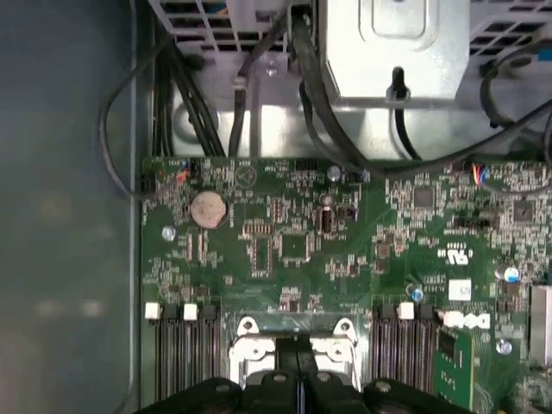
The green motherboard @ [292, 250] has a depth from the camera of 0.197 m.
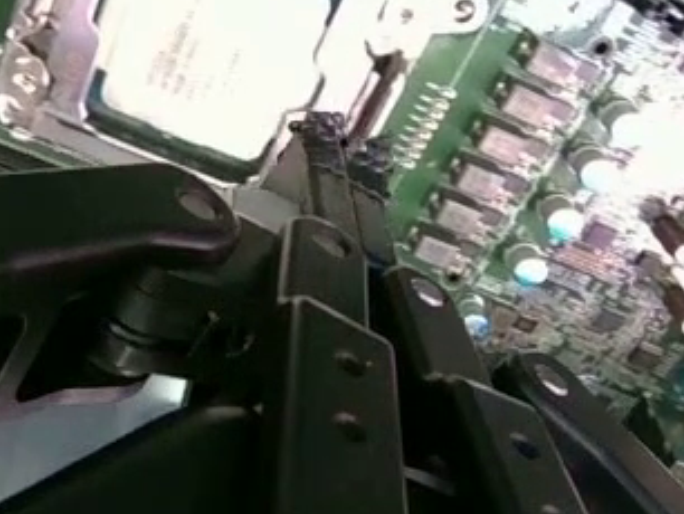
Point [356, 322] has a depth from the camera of 0.107 m.
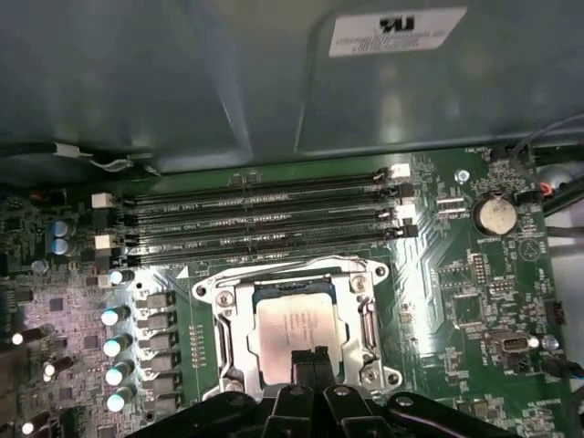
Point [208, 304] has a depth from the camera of 0.187 m.
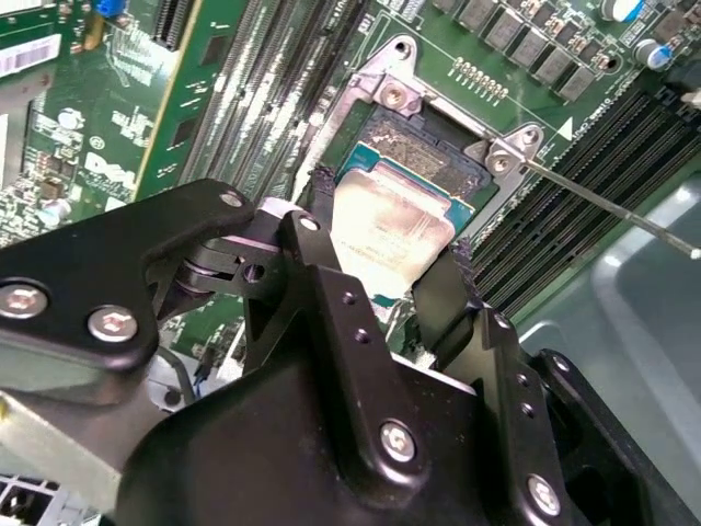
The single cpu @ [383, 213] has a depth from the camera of 0.141 m.
